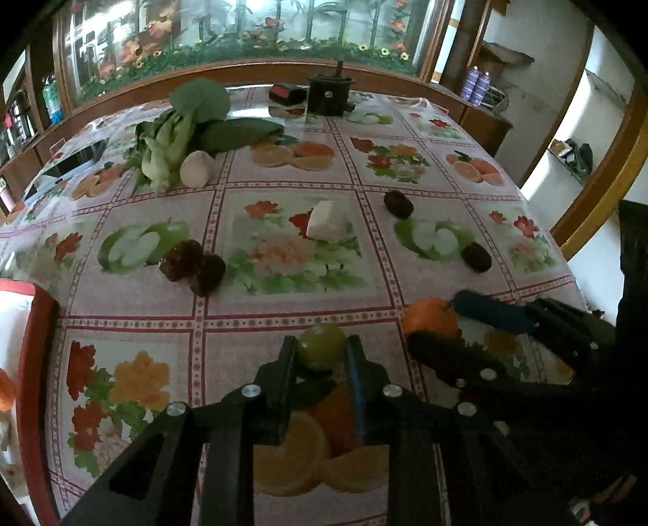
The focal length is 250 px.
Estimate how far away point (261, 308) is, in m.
0.14
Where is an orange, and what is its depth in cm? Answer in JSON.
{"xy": [286, 470], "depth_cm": 9.4}
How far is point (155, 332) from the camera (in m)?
0.12
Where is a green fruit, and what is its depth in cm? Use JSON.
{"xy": [320, 349], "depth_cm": 11.1}
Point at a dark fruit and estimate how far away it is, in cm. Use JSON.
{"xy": [397, 203], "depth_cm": 18.9}
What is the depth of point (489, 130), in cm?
95.8
